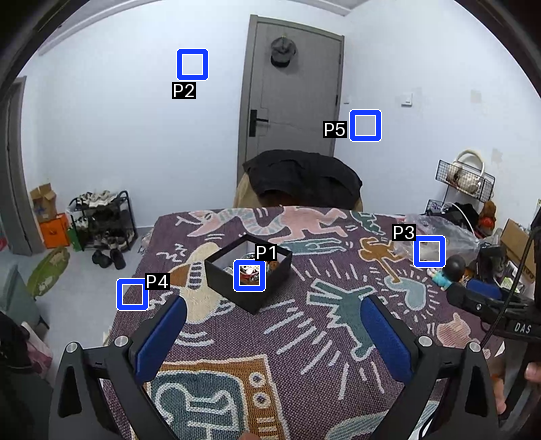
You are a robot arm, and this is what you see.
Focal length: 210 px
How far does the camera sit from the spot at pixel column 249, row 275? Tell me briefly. Somewhere near 337 millimetres.
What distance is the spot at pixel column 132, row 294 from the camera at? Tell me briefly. Roughly 288 millimetres from the viewpoint.
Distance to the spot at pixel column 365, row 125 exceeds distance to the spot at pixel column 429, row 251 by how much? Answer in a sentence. The spot at pixel column 365, row 125 is 905 millimetres farther back.
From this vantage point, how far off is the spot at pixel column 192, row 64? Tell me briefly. Estimated at 1150 millimetres.
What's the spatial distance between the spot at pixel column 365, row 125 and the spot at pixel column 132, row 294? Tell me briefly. ~1681 millimetres
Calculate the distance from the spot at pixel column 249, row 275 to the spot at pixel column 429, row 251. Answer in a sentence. My estimate is 436 millimetres.
